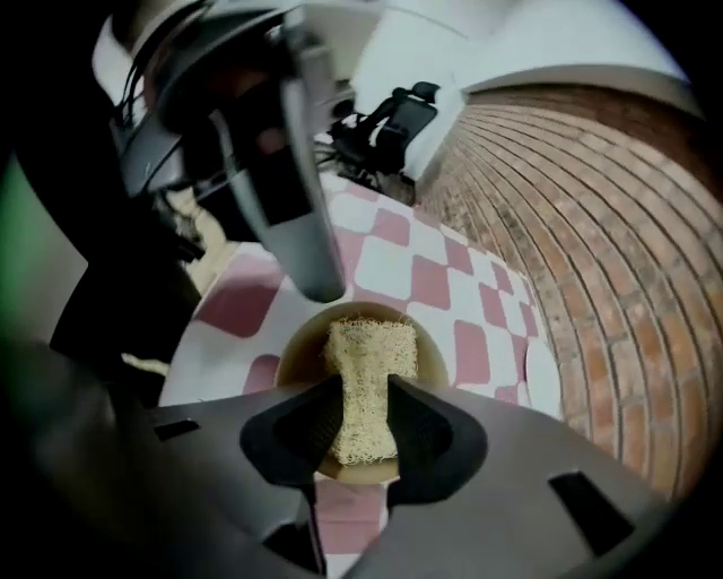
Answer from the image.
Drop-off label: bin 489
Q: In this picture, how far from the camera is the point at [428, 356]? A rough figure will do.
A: 12 centimeters
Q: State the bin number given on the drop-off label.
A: The drop-off label gives bin 489.
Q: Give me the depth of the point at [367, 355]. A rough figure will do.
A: 11 centimeters
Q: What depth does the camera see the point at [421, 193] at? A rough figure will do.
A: 170 centimeters
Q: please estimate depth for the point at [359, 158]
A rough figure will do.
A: 117 centimeters
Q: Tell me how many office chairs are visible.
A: There is one office chair visible.
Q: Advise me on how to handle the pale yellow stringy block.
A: Grip it gently by its sides, as its stringy texture could crumble if squeezed hard.
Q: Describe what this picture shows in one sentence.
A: A fisheye view from a gripper shows its jaws around a pale yellow, stringy block over a round bowl on a pink and white checkered surface, with a brick wall to the right and a black office chair behind.
